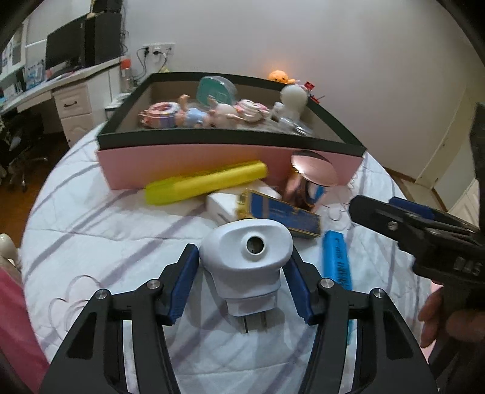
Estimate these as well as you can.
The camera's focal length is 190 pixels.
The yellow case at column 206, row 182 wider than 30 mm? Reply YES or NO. NO
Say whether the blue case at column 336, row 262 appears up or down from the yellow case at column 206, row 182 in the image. down
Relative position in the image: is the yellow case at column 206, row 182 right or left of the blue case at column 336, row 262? left
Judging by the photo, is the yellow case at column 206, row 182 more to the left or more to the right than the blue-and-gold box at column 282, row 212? left
